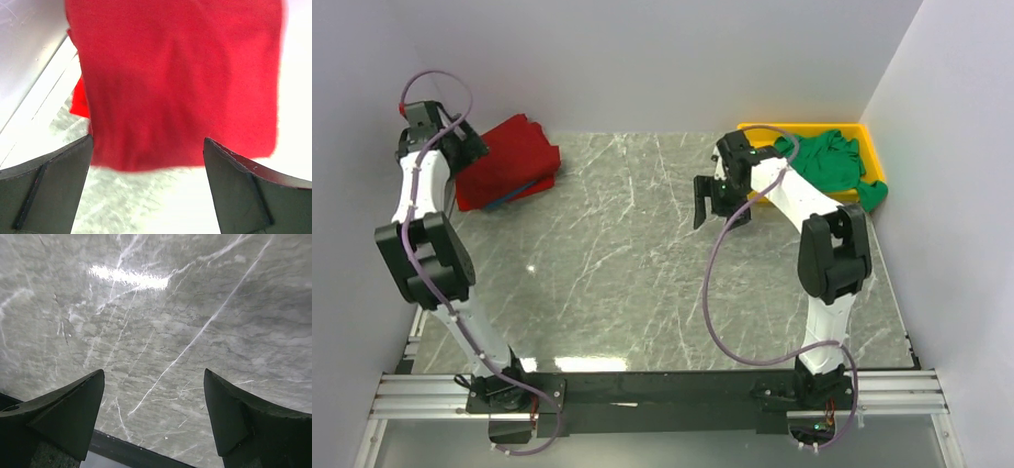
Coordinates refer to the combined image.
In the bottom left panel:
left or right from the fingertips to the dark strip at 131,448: Left.
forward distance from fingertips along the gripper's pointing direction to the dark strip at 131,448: 21 mm.
